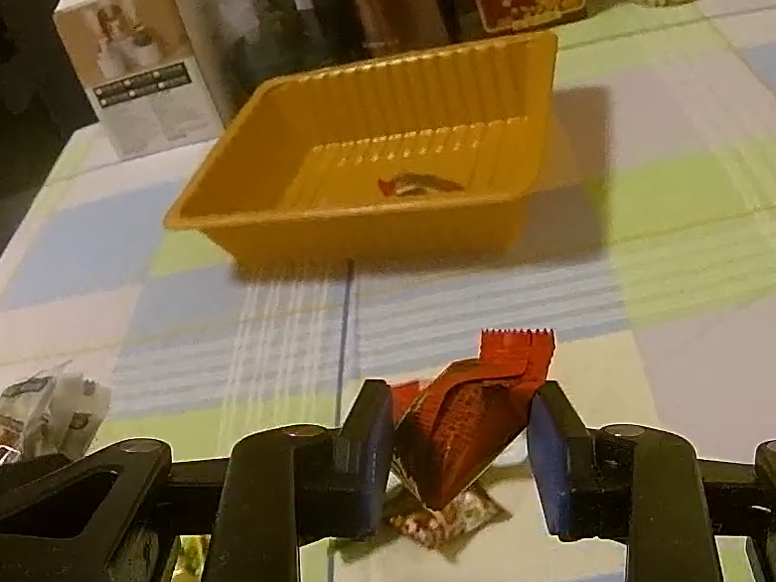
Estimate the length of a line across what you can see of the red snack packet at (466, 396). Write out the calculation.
True span: about 1.8 cm
Edge pixels: (442, 372), (511, 441)
Span in the image = sqrt((511 - 442)^2 + (441 - 372)^2) = 98 px
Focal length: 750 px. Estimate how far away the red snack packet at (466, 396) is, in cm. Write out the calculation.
Distance from the camera = focal length * true span / span in the image = 750 * 1.8 / 98 = 13.8 cm
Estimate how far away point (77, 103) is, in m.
0.949
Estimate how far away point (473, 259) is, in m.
0.497
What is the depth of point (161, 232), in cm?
62.1
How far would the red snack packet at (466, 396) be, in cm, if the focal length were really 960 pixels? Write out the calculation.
Distance from the camera = focal length * true span / span in the image = 960 * 1.8 / 98 = 17.6 cm
